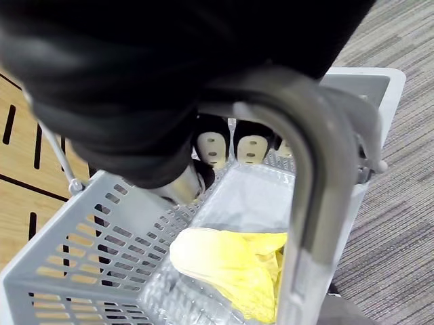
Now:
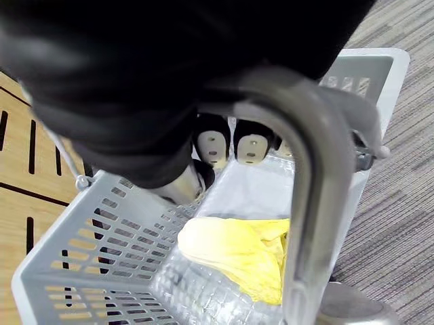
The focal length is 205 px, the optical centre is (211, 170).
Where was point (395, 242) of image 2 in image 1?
[398, 253]
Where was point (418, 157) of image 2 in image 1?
[424, 169]
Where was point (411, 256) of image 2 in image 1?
[414, 268]
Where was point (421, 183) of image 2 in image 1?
[426, 196]
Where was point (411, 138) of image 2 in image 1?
[418, 150]
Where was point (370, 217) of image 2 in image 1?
[374, 227]
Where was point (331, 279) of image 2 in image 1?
[330, 291]
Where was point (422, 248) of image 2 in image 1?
[426, 261]
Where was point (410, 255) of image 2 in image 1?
[413, 267]
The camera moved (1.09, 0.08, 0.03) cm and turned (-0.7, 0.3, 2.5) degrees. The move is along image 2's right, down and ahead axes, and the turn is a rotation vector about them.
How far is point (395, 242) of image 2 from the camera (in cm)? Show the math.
Same point in image 1: (398, 253)
Lens distortion: small
With the camera's turn undone = (398, 253) rotated by (0.7, -0.3, -2.5) degrees = (399, 242)
Shift in x = 399 − 395 = 4 px, too small to triangulate
Depth by eye ≈ 47.5 cm
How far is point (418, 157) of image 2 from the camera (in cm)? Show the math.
Same point in image 1: (424, 169)
Lens distortion: small
With the camera's turn undone = (424, 169) rotated by (0.7, -0.3, -2.5) degrees = (422, 157)
Shift in x = 422 − 418 = 4 px, too small to triangulate
Depth by eye ≈ 52.4 cm
